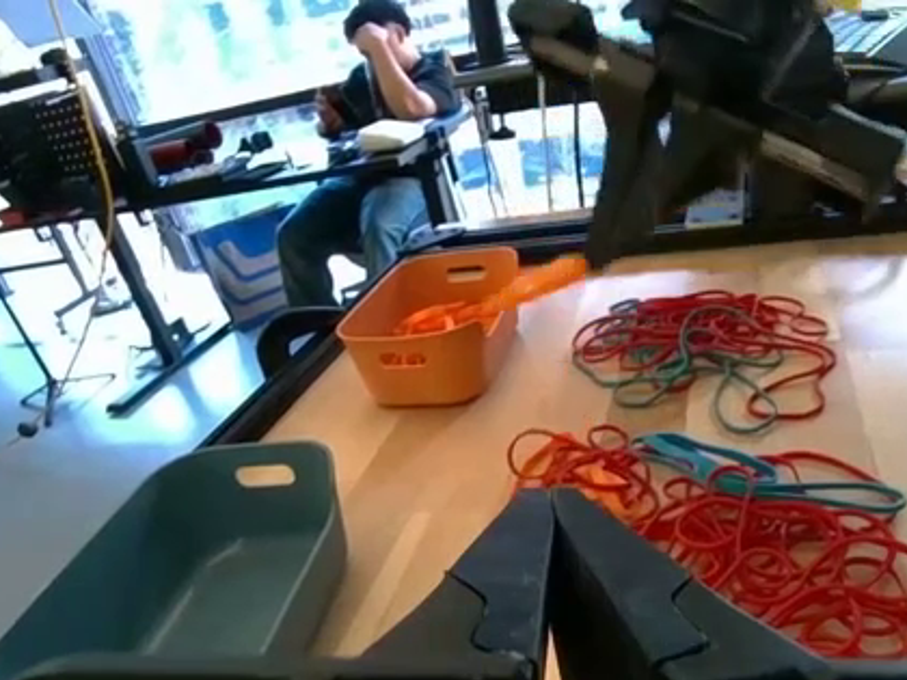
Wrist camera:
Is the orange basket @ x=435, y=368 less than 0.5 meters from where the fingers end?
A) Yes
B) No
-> A) Yes
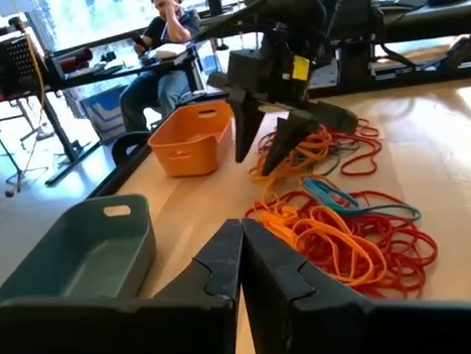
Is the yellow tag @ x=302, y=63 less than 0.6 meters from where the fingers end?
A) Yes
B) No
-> A) Yes
